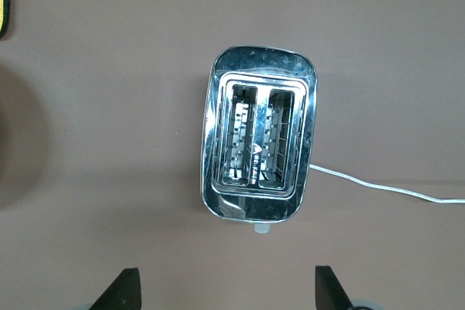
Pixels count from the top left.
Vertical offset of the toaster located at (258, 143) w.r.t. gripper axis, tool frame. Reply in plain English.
Measured in the wrist cam image, the toaster located at (258, 143)'s vertical distance from the end effector's aim line is 5.8 centimeters up.

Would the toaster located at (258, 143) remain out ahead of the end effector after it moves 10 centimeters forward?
yep

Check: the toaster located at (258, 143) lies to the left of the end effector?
nope

